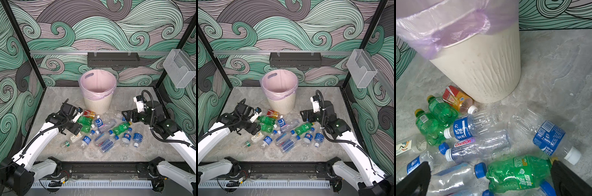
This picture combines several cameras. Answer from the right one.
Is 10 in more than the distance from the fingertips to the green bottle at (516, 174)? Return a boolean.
true

